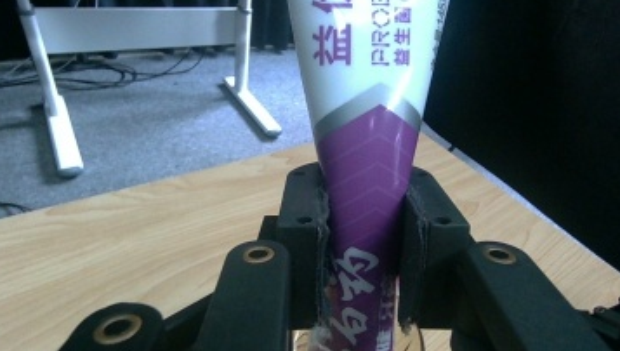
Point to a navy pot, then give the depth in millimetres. Not in this picture
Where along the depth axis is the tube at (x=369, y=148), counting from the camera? 81 millimeters
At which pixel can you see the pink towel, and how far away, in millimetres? No pink towel in view
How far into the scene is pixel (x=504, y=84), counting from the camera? 1185 millimeters
